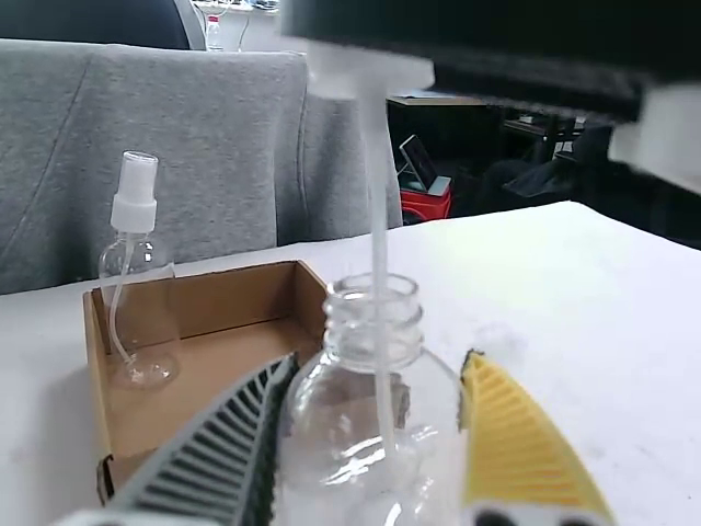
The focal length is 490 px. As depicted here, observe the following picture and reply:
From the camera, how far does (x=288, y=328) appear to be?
45.1 centimetres

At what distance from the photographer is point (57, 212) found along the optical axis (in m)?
0.47

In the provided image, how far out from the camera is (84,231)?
1.613 feet

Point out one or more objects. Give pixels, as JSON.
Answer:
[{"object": "clear open bottle", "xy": [367, 433]}]

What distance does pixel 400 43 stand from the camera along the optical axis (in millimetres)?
72

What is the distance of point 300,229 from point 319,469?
515mm

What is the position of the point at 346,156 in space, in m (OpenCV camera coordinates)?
(-0.006, -0.129, 0.586)

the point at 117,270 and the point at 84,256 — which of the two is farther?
the point at 84,256

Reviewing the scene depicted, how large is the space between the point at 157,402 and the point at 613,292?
1.525 ft

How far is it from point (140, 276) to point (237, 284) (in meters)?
0.11

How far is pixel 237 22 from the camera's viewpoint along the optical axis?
8.451ft

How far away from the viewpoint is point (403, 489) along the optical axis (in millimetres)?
105

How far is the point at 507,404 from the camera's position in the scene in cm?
10.3

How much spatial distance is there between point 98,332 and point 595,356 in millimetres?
406

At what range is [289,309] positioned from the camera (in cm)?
46.7

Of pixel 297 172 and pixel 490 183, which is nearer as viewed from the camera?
pixel 297 172

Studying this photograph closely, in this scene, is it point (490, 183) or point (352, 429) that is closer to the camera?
point (352, 429)

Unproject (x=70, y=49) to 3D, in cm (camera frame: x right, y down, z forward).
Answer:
(-24.1, -18.4, 42.4)
